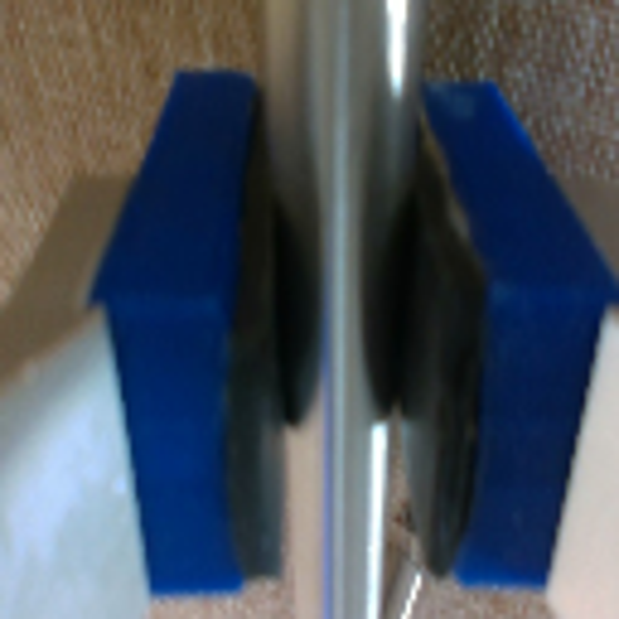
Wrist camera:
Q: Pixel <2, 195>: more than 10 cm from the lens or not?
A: Yes
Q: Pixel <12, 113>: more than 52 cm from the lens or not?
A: No
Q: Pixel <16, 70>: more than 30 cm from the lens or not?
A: No
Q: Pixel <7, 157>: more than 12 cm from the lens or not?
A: Yes
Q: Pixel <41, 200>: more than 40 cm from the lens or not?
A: No
